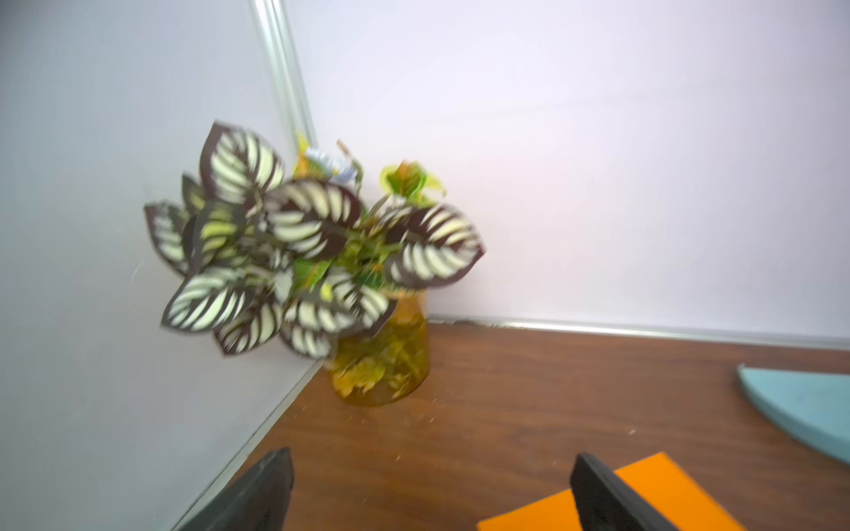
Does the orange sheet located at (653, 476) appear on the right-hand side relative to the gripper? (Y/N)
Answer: Y
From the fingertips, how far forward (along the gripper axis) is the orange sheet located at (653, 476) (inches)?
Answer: 4.1 in
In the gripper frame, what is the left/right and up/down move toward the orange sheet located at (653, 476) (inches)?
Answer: right: 8.0 in / down: 6.8 in
